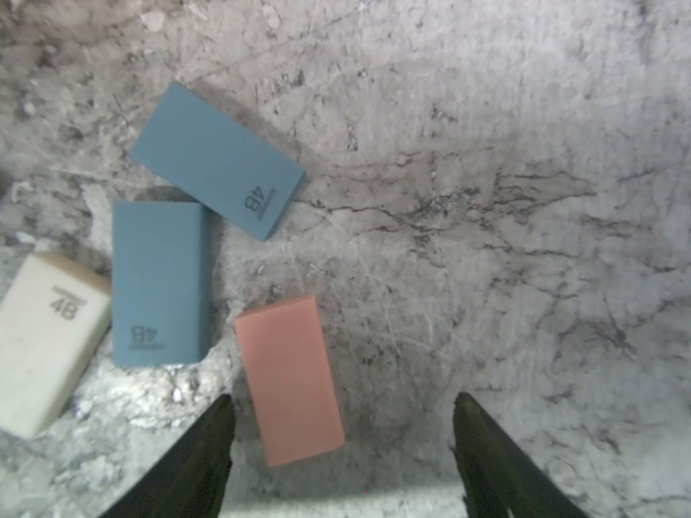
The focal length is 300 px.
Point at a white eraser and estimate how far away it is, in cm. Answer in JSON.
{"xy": [49, 323], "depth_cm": 8.5}
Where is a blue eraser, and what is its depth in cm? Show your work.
Position in the image: (194, 147)
Endpoints: (150, 117), (287, 206)
Span in pixels = √((287 − 150)² + (206 − 117)²) = 163 px
Real span ≈ 4.5 cm
Distance from the camera = focal length × real span / span in pixels = 300 × 4.5 / 163 = 8.3 cm
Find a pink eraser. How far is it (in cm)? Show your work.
Position in the image: (279, 331)
Endpoints: (273, 304), (307, 456)
Span in pixels = √((307 − 273)² + (456 − 304)²) = 156 px
Real span ≈ 4.5 cm
Distance from the camera = focal length × real span / span in pixels = 300 × 4.5 / 156 = 8.7 cm
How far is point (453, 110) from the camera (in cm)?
10.3
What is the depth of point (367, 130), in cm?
10.1
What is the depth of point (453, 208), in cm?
10.4
